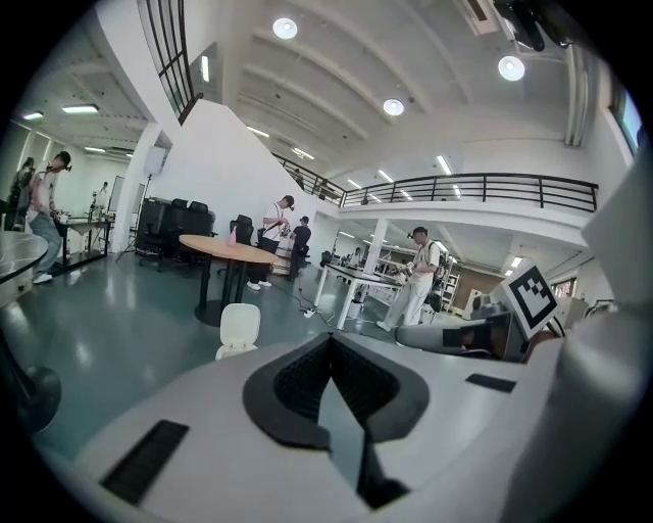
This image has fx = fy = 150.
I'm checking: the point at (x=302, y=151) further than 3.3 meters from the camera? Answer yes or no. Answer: yes
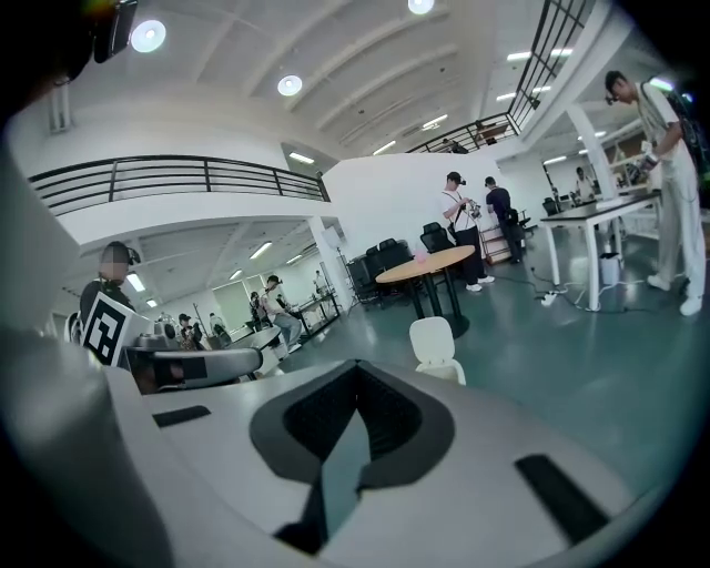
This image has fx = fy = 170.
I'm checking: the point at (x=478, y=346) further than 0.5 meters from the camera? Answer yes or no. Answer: yes
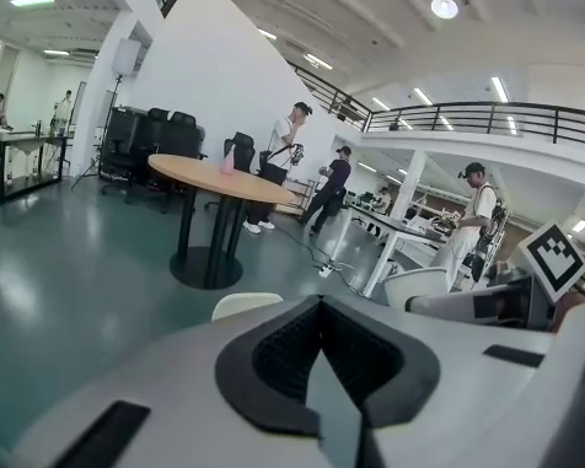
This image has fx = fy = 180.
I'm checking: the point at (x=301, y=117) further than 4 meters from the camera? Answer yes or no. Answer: no
